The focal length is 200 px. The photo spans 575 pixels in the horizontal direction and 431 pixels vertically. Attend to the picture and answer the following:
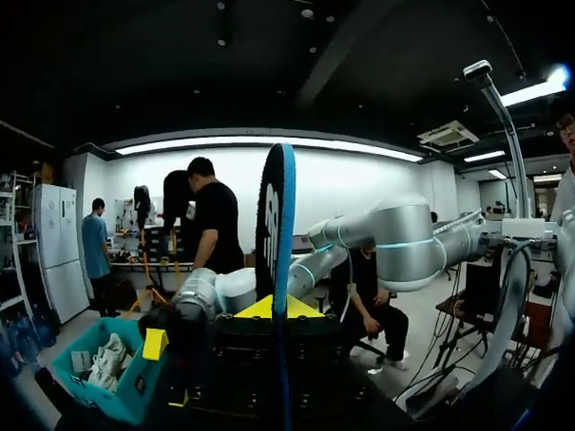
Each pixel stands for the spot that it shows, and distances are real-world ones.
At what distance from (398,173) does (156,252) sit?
4925 millimetres

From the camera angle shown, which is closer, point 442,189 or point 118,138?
point 118,138

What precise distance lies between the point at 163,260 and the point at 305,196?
2.459 metres

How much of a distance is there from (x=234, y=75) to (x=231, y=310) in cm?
295.7

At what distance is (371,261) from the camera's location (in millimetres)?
1620

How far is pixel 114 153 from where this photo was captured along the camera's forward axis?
8.125 feet

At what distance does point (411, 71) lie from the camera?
1.934 metres

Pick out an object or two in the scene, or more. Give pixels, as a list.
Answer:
- insole (281, 223)

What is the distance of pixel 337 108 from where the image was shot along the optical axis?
321.4 cm

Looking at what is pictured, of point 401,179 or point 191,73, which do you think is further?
point 401,179

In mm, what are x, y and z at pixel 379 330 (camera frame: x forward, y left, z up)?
(1179, -681, -837)

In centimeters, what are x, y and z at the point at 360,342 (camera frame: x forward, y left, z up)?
(140.2, -64.2, -109.0)

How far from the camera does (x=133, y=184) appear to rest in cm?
270.5

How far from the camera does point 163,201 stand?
70.99 inches

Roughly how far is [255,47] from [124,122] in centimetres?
244.9

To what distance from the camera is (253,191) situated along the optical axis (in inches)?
125.75

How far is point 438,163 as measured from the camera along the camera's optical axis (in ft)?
13.290

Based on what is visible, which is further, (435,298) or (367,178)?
(367,178)
